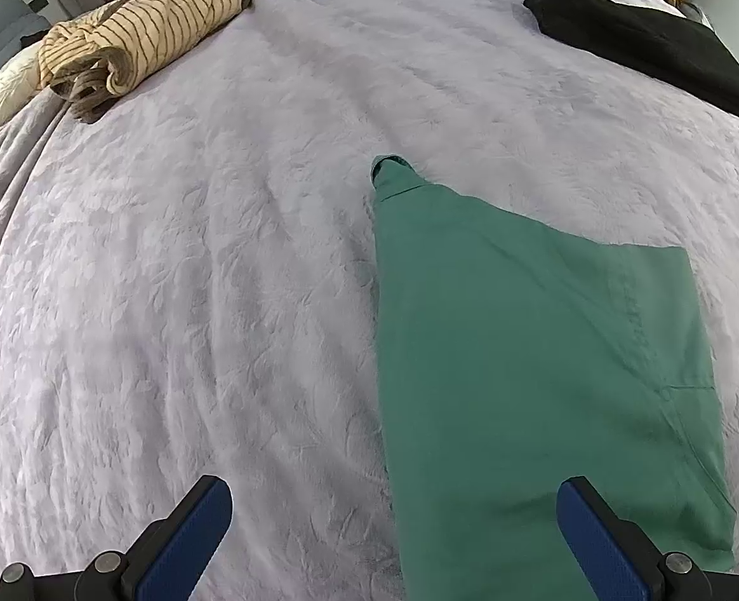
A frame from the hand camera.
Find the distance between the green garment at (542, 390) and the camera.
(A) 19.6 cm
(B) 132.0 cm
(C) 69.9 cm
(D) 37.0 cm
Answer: (A) 19.6 cm
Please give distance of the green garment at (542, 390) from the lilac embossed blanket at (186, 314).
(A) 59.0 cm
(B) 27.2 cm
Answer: (B) 27.2 cm
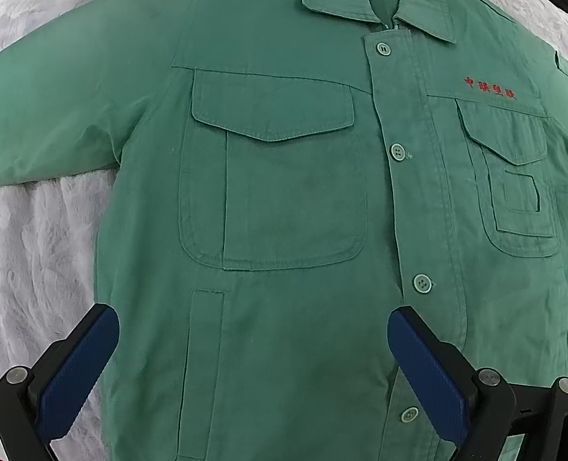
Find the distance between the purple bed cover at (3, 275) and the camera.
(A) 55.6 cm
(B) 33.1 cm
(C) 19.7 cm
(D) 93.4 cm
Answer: (C) 19.7 cm
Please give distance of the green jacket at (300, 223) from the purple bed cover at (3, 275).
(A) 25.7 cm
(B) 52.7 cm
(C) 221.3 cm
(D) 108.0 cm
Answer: (A) 25.7 cm
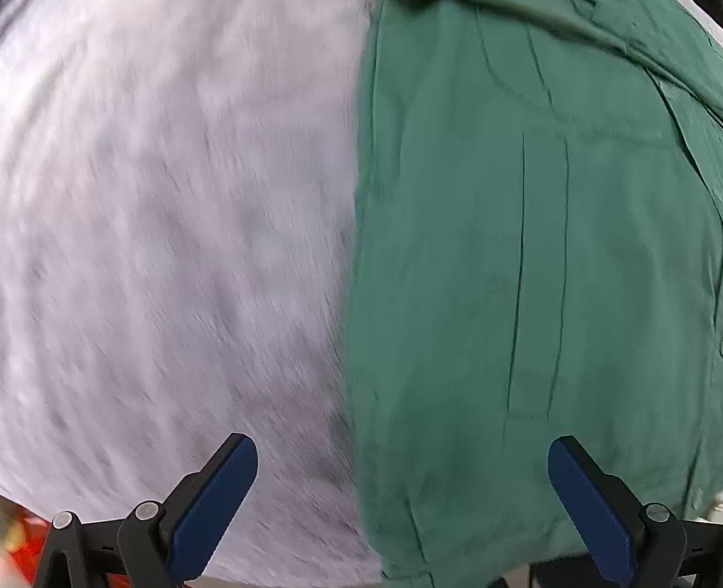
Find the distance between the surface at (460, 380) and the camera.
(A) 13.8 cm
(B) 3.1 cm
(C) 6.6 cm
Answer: (A) 13.8 cm
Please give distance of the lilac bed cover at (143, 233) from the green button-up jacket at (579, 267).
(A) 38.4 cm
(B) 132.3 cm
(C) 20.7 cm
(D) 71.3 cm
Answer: (C) 20.7 cm
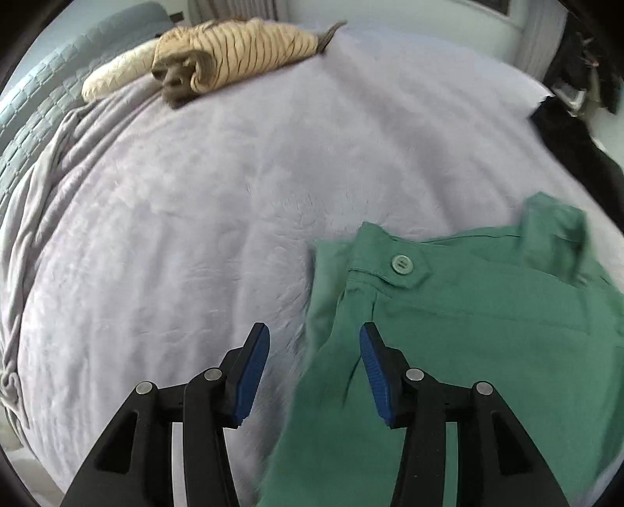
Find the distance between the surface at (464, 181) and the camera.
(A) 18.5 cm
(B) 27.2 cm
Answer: (A) 18.5 cm
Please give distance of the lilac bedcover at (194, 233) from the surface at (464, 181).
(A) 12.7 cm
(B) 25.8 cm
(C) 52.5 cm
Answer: (B) 25.8 cm
